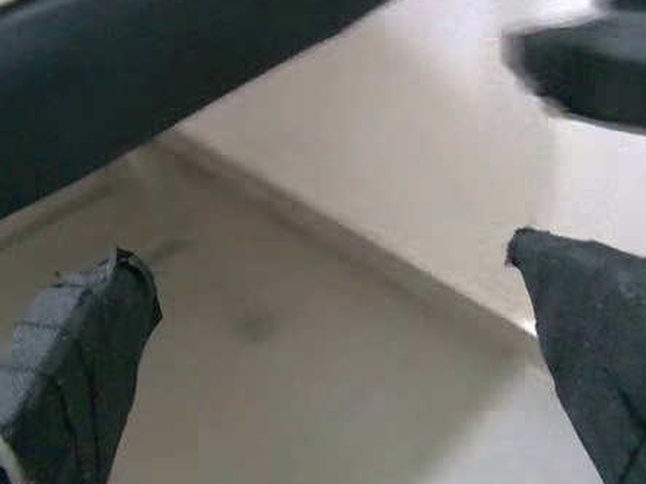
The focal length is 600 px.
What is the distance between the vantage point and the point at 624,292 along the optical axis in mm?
78

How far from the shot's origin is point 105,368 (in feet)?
0.273

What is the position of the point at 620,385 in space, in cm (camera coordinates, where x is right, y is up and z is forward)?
(3.8, -1.8, 7.8)

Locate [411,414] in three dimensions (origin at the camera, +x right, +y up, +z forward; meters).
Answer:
(0.133, -0.263, 0.917)

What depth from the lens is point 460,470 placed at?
2.860ft

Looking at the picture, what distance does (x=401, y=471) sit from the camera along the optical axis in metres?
0.869

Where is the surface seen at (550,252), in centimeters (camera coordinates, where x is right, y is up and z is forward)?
(3.7, -0.2, 9.7)

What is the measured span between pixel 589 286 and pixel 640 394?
0.016 m

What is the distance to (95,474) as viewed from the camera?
7.9cm

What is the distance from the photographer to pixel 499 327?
95.6 centimetres

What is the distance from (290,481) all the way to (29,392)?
85.5 centimetres

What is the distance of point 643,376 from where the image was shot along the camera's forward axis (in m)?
0.073

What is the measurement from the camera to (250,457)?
34.32 inches

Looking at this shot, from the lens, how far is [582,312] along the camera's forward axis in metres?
0.087
